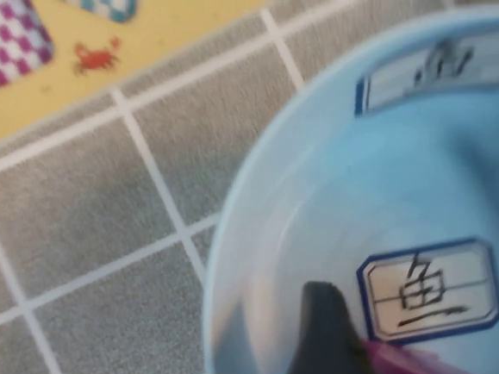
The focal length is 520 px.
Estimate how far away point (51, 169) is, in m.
0.147
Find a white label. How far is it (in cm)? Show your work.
Location: (431, 289)
Opposite edges: (362, 305), (495, 279)
Apparent size = √((495 − 362)² + (305 − 279)²) = 136 px
Actual size ≈ 3.7 cm
Distance = focal length × actual size / apparent size = 520 × 3.7 / 136 = 14.1 cm
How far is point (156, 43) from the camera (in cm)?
14.5
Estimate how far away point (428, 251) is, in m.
0.144
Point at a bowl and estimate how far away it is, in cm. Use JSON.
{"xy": [306, 172], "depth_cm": 13.6}
